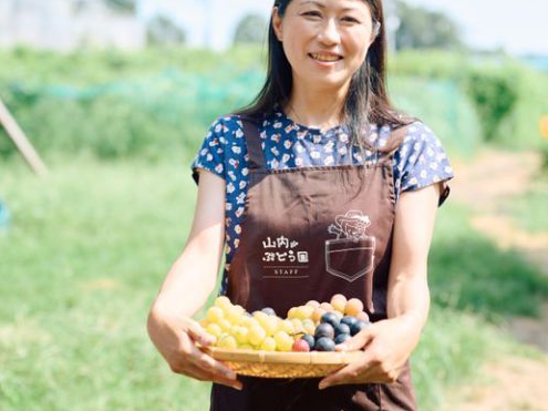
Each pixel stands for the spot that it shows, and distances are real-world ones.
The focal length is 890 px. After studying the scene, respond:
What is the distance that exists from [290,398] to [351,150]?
50 cm

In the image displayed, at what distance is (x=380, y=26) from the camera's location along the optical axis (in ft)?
5.99

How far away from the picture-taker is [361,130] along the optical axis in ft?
5.84

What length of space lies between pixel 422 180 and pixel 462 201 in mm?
10035

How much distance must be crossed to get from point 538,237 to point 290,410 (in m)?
7.69

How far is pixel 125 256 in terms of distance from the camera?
21.6 feet

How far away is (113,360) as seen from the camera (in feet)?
13.7

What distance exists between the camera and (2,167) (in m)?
11.5

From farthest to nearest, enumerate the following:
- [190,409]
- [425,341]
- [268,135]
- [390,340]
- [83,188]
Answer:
1. [83,188]
2. [425,341]
3. [190,409]
4. [268,135]
5. [390,340]

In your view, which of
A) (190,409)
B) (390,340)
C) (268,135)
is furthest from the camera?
(190,409)

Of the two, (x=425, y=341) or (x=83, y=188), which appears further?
(x=83, y=188)

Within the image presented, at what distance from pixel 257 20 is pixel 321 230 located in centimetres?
3222

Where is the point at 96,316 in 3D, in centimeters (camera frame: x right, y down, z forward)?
(-96, 60, 492)

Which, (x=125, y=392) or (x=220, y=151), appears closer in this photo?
(x=220, y=151)

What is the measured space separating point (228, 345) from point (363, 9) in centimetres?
70

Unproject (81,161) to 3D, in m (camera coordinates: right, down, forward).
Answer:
(-2.57, -0.59, 12.11)

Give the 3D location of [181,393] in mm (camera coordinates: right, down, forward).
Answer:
(-395, 801, 3857)

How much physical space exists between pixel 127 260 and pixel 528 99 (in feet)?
58.7

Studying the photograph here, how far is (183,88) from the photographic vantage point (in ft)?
44.4

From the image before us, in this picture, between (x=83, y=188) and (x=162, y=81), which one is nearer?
(x=83, y=188)

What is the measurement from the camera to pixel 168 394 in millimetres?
3806

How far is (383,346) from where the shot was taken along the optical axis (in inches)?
59.4

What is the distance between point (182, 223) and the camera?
7883 mm
